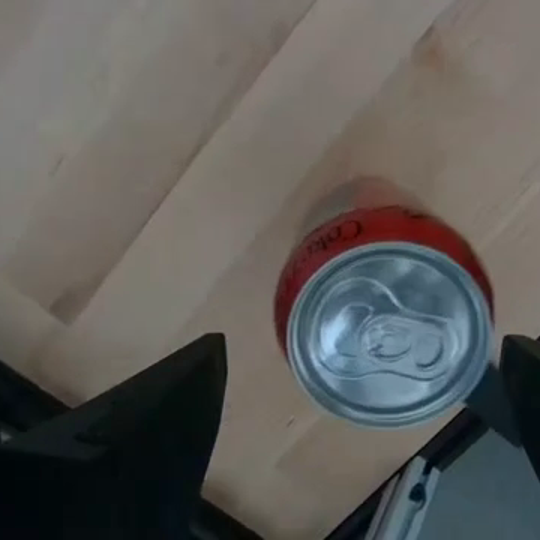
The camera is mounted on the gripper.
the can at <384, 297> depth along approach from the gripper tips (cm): 2.8
